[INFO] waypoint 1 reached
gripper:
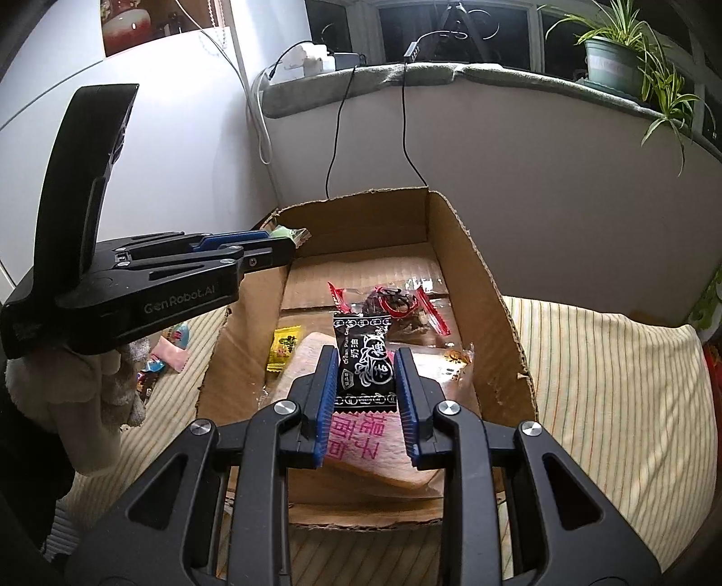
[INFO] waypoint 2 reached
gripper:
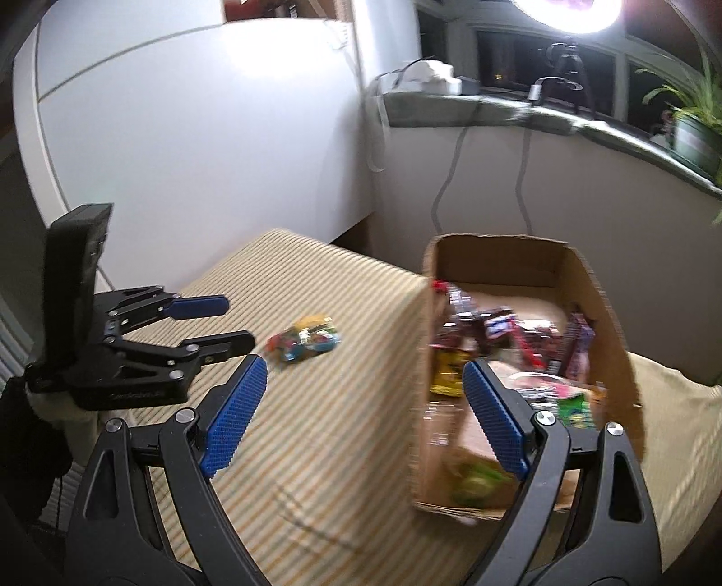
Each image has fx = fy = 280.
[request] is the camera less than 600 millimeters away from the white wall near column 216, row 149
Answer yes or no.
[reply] yes
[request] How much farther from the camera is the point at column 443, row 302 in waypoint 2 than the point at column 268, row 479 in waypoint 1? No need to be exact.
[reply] 190 millimeters
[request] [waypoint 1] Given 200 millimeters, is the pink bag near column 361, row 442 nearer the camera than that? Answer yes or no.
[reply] yes
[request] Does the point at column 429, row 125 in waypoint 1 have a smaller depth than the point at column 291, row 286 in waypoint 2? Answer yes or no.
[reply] no
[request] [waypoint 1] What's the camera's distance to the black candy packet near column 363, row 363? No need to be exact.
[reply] 113 millimeters
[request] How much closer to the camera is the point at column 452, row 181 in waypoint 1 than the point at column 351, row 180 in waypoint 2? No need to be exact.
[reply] 164 millimeters
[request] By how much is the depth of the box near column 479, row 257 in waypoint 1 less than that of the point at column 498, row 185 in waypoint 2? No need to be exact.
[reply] 298 millimeters
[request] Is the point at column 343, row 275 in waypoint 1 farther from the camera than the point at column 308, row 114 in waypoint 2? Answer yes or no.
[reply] no
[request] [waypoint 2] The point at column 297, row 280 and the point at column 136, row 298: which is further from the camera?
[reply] the point at column 297, row 280
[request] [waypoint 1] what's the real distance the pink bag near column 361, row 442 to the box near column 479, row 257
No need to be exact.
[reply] 134 millimeters
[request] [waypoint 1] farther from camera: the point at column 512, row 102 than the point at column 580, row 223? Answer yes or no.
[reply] no
